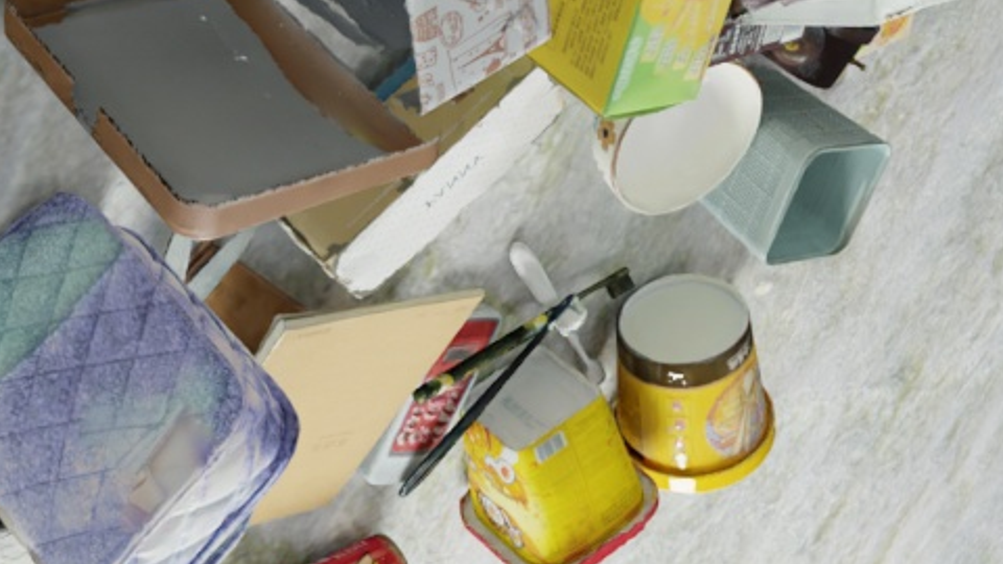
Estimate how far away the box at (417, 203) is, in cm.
105.3
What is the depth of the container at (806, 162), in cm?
126.1
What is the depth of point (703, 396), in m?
1.290
